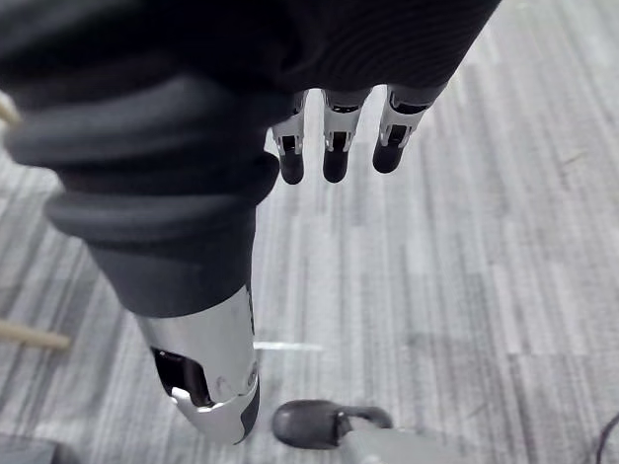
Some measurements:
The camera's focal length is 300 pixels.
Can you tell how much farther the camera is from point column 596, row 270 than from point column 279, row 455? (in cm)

I'd say 8.1 centimetres.

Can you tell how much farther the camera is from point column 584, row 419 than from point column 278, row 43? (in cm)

I'd say 41.2 centimetres.

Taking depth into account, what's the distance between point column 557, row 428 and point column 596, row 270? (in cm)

That's roughly 29.6 centimetres.

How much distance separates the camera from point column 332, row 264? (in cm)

It's roughly 61.9 centimetres from the lens.

